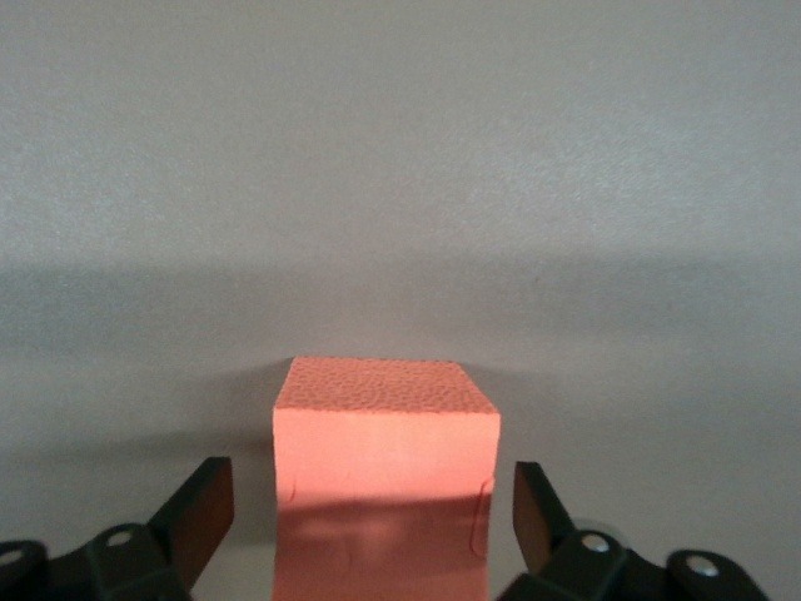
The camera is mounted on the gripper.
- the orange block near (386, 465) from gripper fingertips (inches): 2
